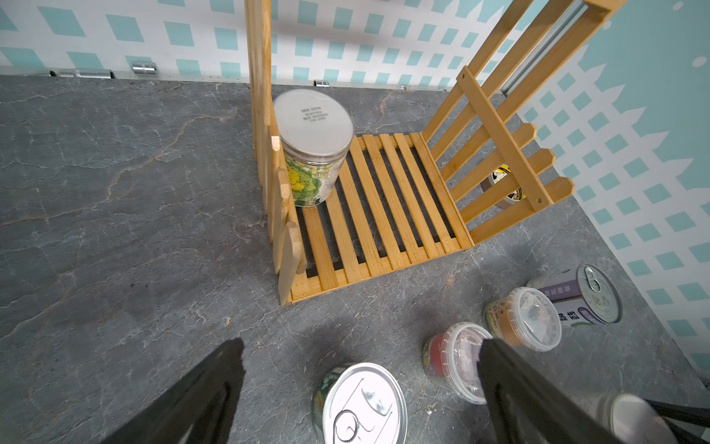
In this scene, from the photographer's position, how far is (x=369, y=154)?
0.395 meters

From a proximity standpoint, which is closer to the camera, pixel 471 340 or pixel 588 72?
pixel 471 340

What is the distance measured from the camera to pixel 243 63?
0.418m

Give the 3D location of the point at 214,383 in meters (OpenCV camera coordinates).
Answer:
(-0.048, 0.052, 0.082)

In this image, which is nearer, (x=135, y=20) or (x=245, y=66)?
(x=135, y=20)

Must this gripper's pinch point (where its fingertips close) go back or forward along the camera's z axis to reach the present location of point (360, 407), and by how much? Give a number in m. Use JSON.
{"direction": "forward", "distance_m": 0.117}

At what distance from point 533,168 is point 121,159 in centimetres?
48.5

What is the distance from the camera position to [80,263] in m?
0.240

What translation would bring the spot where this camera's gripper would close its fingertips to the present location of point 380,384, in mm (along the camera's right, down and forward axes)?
(19, 93, 127)

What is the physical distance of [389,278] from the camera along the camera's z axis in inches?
13.20

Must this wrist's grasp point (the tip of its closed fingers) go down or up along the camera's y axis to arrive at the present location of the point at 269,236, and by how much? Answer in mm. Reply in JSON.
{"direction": "up", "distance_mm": 26}

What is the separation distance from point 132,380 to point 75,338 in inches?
2.35

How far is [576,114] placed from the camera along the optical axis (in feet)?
1.990

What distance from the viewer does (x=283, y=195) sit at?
152 millimetres

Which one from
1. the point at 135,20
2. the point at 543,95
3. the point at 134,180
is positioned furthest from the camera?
the point at 543,95

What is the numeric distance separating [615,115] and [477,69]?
446 millimetres

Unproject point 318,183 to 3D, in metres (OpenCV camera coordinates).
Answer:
(-0.044, -0.032, 0.274)

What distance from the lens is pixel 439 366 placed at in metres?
0.265

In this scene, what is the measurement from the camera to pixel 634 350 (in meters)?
0.420

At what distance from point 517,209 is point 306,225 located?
0.267m

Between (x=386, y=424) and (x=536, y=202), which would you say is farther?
(x=536, y=202)

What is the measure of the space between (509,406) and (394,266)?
24.0 centimetres

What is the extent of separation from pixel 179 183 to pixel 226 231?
8.1 cm

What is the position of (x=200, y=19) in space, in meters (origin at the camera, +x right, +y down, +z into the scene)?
(-0.221, -0.256, 0.347)

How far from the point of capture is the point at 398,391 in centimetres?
22.5

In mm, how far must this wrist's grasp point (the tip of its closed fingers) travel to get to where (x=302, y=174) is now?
191

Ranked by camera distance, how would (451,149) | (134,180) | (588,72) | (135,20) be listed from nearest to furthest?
(134,180), (135,20), (451,149), (588,72)
